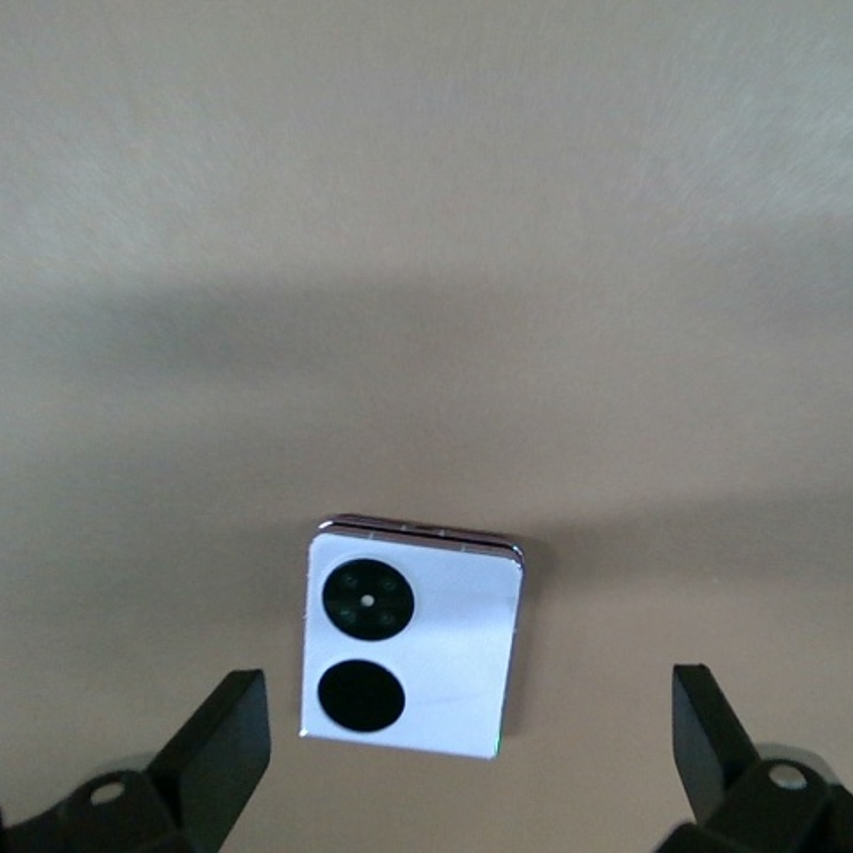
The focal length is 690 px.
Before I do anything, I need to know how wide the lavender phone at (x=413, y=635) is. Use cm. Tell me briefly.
About 7.3 centimetres across.
